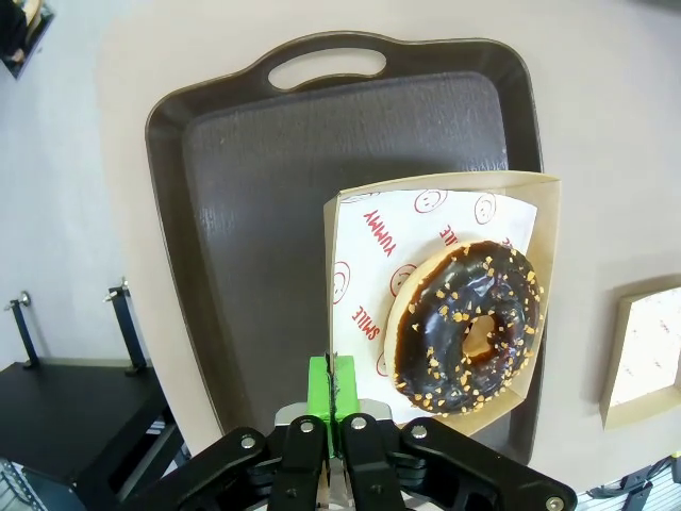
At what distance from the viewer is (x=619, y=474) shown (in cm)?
34.4

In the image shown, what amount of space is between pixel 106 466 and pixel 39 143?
4.055 feet

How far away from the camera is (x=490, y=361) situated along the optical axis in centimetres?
17.0

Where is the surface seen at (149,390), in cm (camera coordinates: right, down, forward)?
(-63.3, 43.1, 112.4)

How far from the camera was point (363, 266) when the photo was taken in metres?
0.150

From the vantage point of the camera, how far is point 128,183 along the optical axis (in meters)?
0.300

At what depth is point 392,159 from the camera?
10.90 inches

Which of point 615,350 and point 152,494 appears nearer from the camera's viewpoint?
point 152,494

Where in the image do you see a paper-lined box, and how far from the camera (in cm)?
(426, 218), 15.4 cm

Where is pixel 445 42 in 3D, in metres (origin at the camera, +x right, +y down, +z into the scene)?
(0.073, -0.152, 0.232)

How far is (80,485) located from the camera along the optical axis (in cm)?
66.1

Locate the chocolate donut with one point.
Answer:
[468,325]

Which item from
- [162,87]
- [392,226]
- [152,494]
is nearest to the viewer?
[152,494]

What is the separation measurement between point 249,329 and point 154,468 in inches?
40.84

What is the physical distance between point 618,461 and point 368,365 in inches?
16.63

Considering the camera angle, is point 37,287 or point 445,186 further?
point 37,287

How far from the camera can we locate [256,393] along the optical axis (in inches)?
13.28

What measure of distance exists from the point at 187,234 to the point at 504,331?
0.244 m

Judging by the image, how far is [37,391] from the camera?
1.095 m
